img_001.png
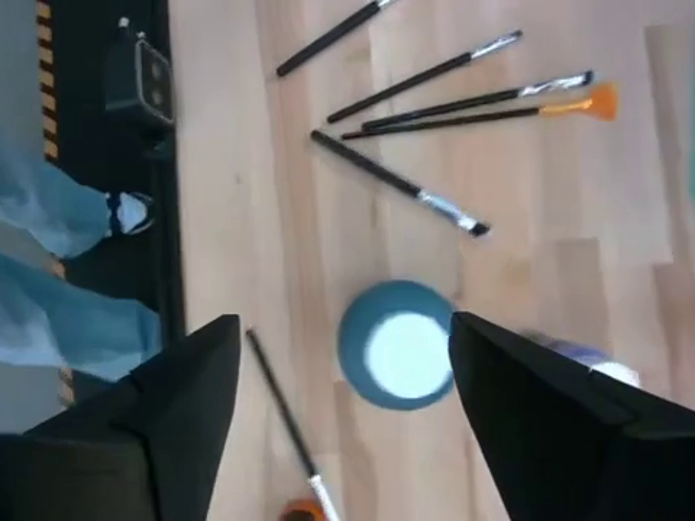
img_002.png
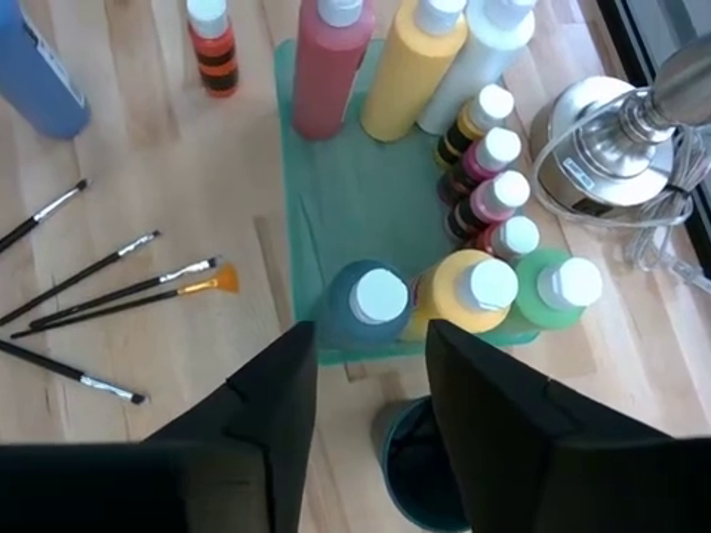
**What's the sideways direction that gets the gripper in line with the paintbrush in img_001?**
Right

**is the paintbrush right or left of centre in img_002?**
Left

